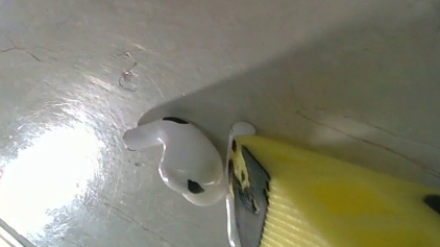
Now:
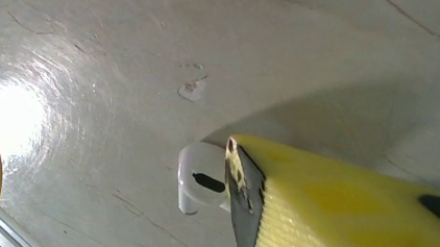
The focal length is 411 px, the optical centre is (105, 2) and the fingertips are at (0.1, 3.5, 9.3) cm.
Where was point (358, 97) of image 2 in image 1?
[257, 55]
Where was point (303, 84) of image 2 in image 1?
[211, 52]
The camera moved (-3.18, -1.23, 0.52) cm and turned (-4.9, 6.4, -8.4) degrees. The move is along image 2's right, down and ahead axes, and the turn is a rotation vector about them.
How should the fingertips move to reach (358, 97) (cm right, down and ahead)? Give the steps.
Match in image 1: (257, 55)
Lens distortion: small
Corrected for the turn = (257, 55) rotated by (4.9, -6.4, 8.4) degrees = (199, 36)
Shift in x = 199 − 358 = -159 px
Pixels from centre = 199 − 105 = 94 px
Depth = (focal length × move right − pixels from centre × move ahead) ÷ shift = (411 × (-3.18) − 94 × 0.52) ÷ (-159) = (-1306.98 − 48.88) ÷ (-159) = -1355.86 ÷ (-159) = 8.5 cm
Right of the camera = (x − centre x) × depth ÷ focal length = (358 − 105) × 8.5 ÷ 411 = 5.2 cm
Down from the camera = (y − centre y) × depth ÷ focal length = (97 − 2) × 8.5 ÷ 411 = 2.0 cm
Offset = (right, down, depth) − fingertips = (5.2, 2.0, 8.5) − (0.1, 3.5, 9.3) = (5.1, -1.5, -0.8) cm
Is that point where the fingertips would close? no
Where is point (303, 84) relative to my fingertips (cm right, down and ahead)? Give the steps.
Match in image 1: (211, 52)
Lens distortion: small
Corrected for the turn = (211, 52) rotated by (4.9, -6.4, 8.4) degrees = (157, 27)
Shift in x = 157 − 303 = -146 px
Pixels from centre = 157 − 105 = 52 px
Depth = (focal length × move right − pixels from centre × move ahead) ÷ shift = (411 × (-3.18) − 52 × 0.52) ÷ (-146) = (-1306.98 − 27.04) ÷ (-146) = -1334.02 ÷ (-146) = 9.1 cm
Right of the camera = (x − centre x) × depth ÷ focal length = (303 − 105) × 9.1 ÷ 411 = 4.4 cm
Down from the camera = (y − centre y) × depth ÷ focal length = (84 − 2) × 9.1 ÷ 411 = 1.8 cm
Offset = (right, down, depth) − fingertips = (4.4, 1.8, 9.1) − (0.1, 3.5, 9.3) = (4.3, -1.7, -0.2) cm
Is that point where the fingertips would close? maybe
